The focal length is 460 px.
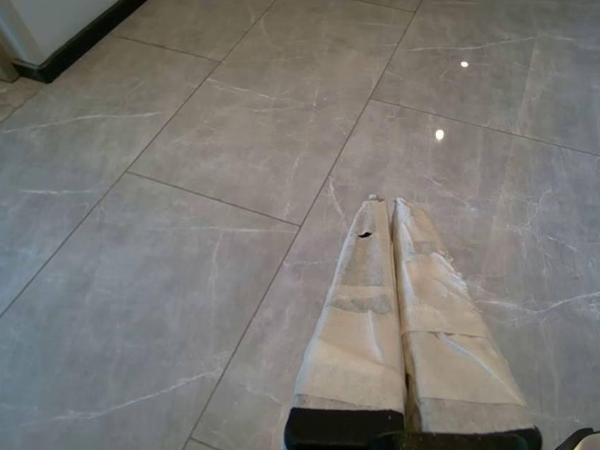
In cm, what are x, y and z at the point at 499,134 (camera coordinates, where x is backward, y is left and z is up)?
(-104.4, -46.6, 21.3)

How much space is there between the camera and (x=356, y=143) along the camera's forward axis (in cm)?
105.8

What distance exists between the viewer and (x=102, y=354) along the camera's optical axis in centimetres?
80.1

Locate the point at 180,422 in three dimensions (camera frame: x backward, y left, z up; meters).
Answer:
(-0.724, 0.182, -0.306)

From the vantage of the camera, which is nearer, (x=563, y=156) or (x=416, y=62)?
(x=563, y=156)

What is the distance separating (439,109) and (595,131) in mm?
368

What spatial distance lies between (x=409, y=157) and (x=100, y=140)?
70.8 centimetres

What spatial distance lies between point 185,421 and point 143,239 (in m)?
0.37

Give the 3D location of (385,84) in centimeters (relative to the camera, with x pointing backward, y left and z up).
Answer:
(-117.7, -22.1, 36.0)

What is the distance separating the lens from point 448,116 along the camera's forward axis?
42.98 inches

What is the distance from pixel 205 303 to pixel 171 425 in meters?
0.21

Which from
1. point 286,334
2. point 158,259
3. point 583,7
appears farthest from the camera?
point 583,7

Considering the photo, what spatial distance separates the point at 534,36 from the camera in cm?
126.6

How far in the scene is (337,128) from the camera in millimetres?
1091

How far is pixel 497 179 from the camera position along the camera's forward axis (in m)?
0.96

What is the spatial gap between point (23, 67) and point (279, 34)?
2.171 feet

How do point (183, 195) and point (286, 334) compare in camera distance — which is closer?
point (286, 334)

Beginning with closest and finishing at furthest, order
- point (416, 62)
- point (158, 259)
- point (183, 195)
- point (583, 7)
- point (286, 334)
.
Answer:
point (286, 334), point (158, 259), point (183, 195), point (416, 62), point (583, 7)

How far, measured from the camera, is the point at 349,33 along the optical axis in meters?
1.32

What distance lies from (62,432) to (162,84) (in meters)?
0.84

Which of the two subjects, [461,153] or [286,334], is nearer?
[286,334]

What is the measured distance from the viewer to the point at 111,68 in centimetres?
128.4

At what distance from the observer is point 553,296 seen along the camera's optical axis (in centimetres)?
79.0
